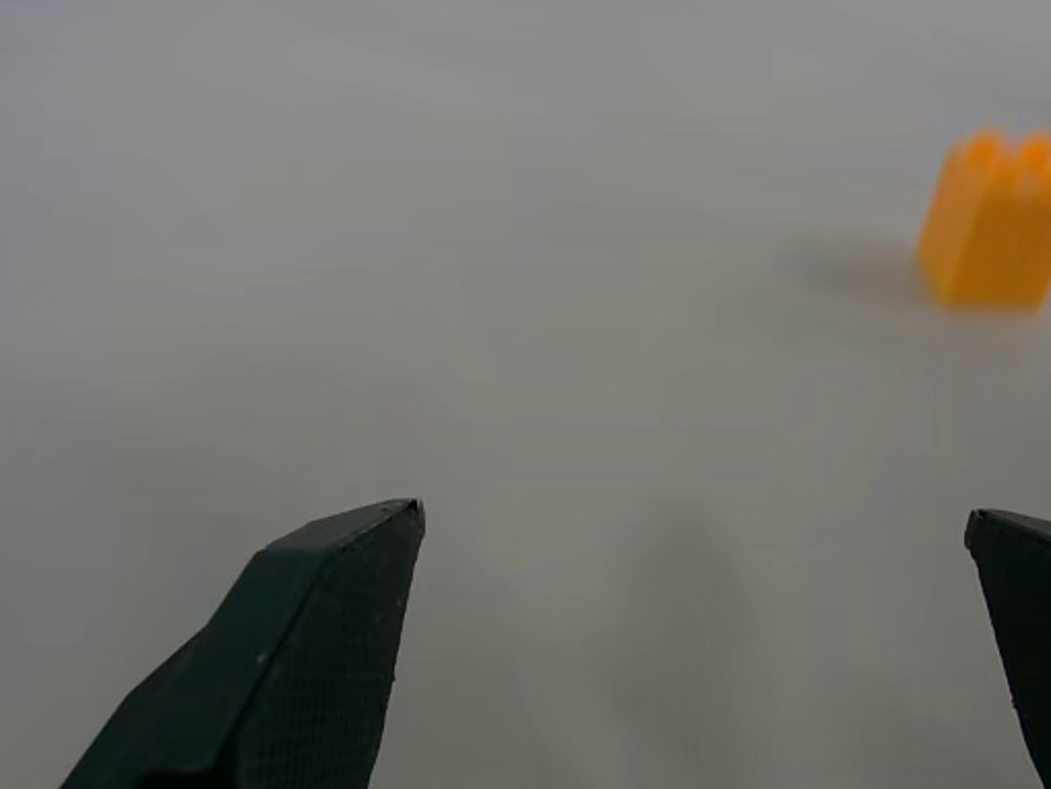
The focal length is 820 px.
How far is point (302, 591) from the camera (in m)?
0.069
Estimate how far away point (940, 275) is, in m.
0.235
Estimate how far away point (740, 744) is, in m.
0.129
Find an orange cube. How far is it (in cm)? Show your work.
Position in the image: (1000, 217)
Opposite edges: (972, 309), (1032, 135)
Size in the image = sqrt((1032 - 972)^2 + (309 - 135)^2) = 184 px
Actual size ≈ 5.4 cm
Distance from the camera = focal length * actual size / size in the image = 820 * 5.4 / 184 = 24.1 cm
